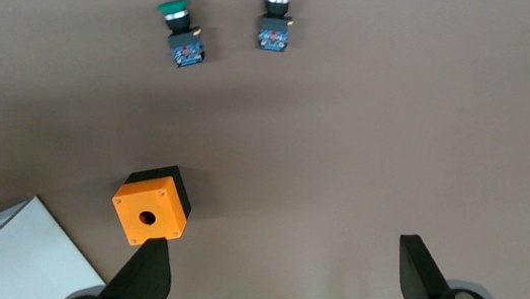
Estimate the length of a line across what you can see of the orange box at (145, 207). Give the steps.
Real size ≈ 9.3 cm
Opposite edges: (117, 212), (187, 200)
Apparent size = √((187 - 117)² + (212 - 200)²) = 71 px
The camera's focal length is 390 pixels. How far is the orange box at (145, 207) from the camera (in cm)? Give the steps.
Distance = focal length · real size / apparent size = 390 · 9.3 / 71 = 51.1 cm
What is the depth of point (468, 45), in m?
0.529
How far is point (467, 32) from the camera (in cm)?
52.3
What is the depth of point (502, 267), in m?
0.662
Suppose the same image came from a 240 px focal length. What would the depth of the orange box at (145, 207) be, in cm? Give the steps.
Distance = focal length · real size / apparent size = 240 · 9.3 / 71 = 31.4 cm
